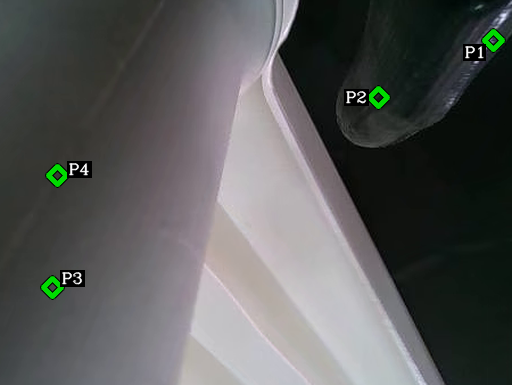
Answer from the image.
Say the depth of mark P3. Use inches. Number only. 2.5
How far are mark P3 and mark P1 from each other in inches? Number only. 2.8
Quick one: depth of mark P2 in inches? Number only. 3.0
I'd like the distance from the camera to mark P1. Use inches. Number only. 2.5
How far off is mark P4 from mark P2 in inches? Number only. 2.1
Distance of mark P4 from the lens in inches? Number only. 2.8
